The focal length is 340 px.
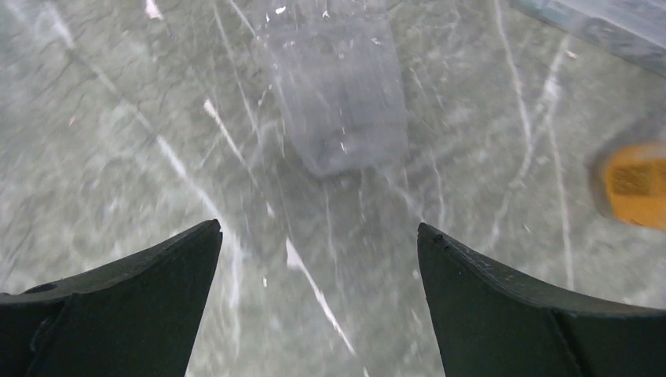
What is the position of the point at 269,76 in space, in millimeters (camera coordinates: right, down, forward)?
(-44, -80, 237)

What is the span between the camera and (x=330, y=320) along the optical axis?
24.8cm

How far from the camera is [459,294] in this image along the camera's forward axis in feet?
0.332

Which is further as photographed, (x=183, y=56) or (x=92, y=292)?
(x=183, y=56)

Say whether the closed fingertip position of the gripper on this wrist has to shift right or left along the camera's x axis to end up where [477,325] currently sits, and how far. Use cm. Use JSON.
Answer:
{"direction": "right", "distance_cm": 4.4}

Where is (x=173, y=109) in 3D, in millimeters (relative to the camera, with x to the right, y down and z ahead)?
(-109, -55, 231)

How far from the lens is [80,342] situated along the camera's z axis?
0.067 m

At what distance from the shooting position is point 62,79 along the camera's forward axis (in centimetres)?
22.3

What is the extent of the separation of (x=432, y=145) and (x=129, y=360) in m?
0.221

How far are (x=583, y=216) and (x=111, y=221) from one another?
0.352m

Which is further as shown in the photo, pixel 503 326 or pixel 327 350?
pixel 327 350

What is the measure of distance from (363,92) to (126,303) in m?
0.202

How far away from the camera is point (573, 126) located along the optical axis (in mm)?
262

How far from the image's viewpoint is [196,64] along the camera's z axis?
231 millimetres

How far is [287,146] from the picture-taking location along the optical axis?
24.0 cm

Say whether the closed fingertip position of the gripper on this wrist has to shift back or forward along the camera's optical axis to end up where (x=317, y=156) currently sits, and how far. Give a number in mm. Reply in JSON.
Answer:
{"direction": "forward", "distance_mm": 93}

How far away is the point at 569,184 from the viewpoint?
263 millimetres

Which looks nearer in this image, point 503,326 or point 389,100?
point 503,326

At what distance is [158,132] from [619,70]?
1.150 feet

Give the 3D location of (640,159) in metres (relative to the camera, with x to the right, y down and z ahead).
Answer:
(0.207, -0.021, 0.225)

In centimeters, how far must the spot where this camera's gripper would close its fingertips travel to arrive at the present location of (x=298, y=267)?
10.4

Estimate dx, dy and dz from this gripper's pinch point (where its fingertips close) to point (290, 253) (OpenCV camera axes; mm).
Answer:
(-24, 27, 94)

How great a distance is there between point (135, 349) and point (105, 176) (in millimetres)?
182

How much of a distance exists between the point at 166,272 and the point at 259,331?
0.160m

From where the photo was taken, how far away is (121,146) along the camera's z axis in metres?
0.228
